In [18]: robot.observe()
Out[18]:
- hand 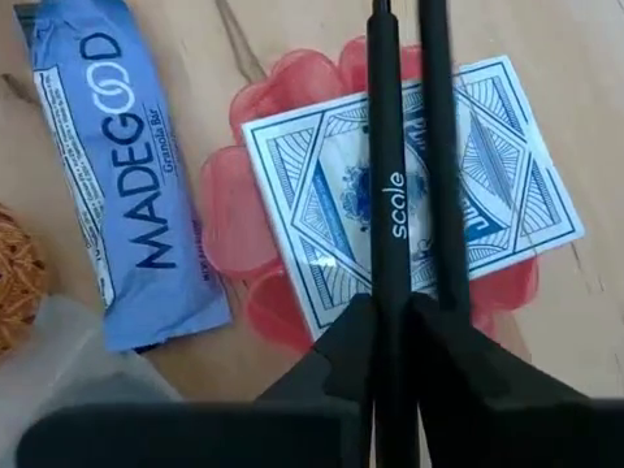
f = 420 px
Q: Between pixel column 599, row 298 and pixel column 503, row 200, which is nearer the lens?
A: Pixel column 503, row 200
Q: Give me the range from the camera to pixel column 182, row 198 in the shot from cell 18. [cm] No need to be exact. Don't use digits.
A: Fifteen centimetres
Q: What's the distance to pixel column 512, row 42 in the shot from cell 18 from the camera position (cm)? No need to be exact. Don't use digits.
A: Eighteen centimetres
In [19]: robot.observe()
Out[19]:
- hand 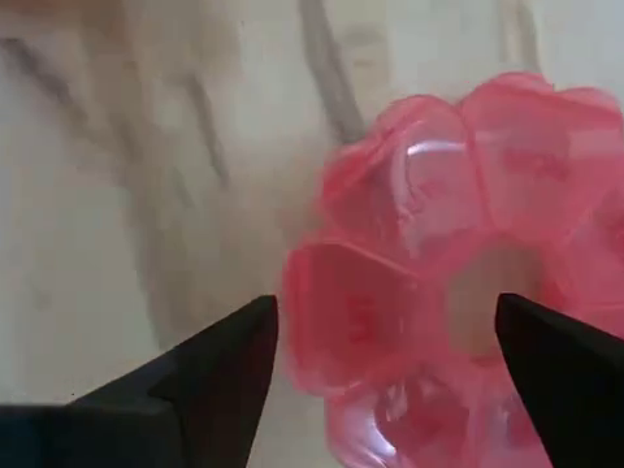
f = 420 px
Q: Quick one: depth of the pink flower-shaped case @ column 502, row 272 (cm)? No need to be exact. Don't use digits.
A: Twelve centimetres
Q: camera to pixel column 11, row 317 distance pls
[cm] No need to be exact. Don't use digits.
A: Fourteen centimetres
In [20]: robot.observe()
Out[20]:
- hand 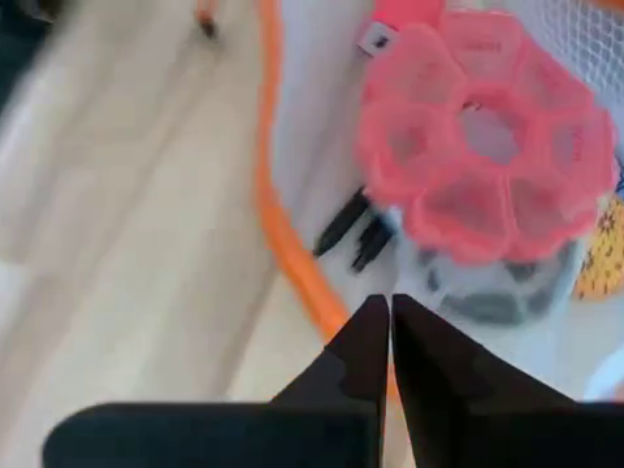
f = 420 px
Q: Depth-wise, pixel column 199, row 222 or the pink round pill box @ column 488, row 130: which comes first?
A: The pink round pill box @ column 488, row 130
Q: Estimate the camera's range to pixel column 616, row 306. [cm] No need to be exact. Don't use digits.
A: Twenty-five centimetres
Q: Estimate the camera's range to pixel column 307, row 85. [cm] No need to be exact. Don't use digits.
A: Twenty-three centimetres
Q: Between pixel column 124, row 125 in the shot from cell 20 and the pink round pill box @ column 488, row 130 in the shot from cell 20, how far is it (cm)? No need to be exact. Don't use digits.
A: Seventeen centimetres
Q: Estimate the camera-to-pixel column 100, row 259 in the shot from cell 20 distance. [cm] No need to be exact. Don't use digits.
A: Twenty-one centimetres
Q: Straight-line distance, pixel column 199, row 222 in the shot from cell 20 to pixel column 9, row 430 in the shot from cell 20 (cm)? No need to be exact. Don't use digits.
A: Twelve centimetres
